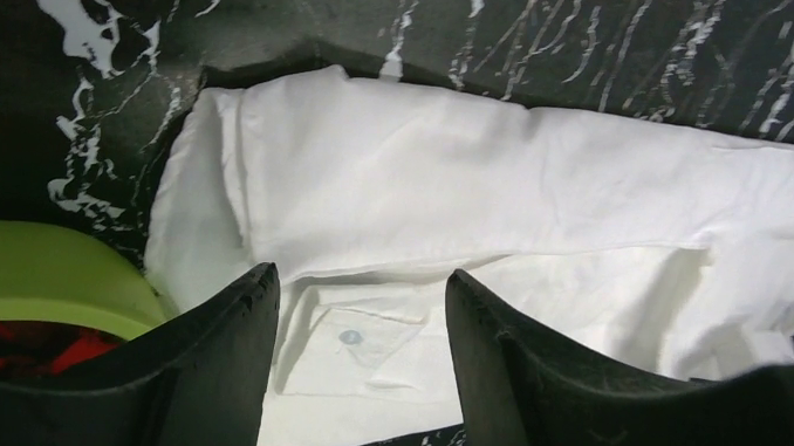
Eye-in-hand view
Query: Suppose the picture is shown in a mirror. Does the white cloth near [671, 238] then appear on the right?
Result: no
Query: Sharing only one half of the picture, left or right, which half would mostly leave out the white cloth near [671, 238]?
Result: left
